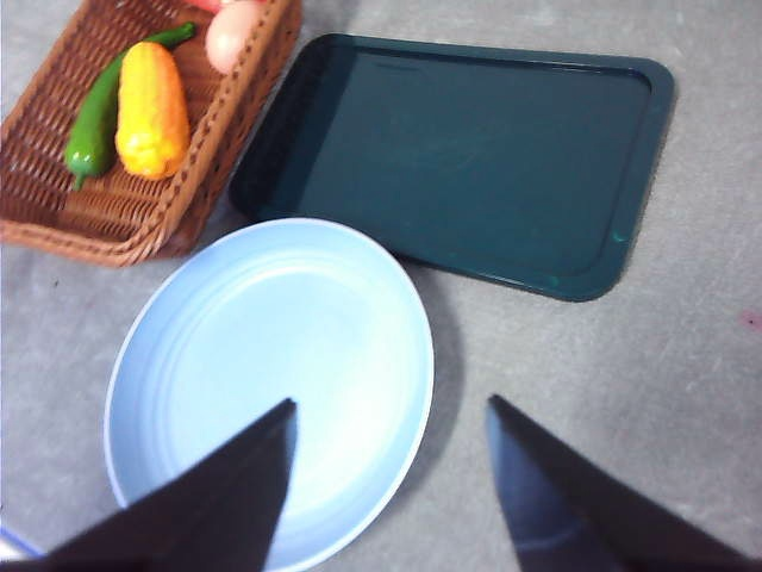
**Question:** How far am I from the plate at (294,309), measured at the fingertips? (in inches) A rough figure will do.
**Answer:** about 9 inches

**Question:** How far forward, along the gripper's axis, is the basket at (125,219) from the tips of the jaws? (in inches) A rough figure will do.
**Answer:** about 11 inches

**Question:** Compared with the jaws, is the basket on the left or the right?
**Answer:** left

**Question:** How far does the green pepper sit to either side of the jaws? (in inches) A rough figure will do.
**Answer:** left 9 inches

